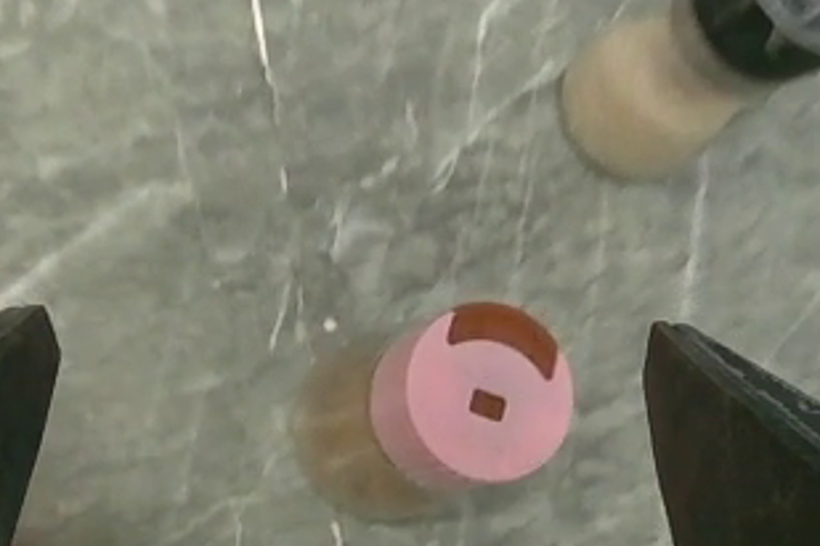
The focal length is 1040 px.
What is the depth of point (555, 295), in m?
0.400
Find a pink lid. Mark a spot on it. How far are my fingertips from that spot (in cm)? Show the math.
Where the fingertips would meet: at (347, 339), depth ≈ 14.9 cm
Pink lid: at (473, 393), depth ≈ 26.5 cm
Forward = object depth - fingertip depth = 26.5 - 14.9 = 11.6 cm
Right of the fingertips ≈ 2.7 cm
Down from the fingertips ≈ 2.7 cm
Straight-line distance = √(forward² + right² + down²) = √(11.6² + 2.7² + 2.7²) = 12.2 cm
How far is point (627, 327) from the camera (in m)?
0.405
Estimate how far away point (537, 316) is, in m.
0.395
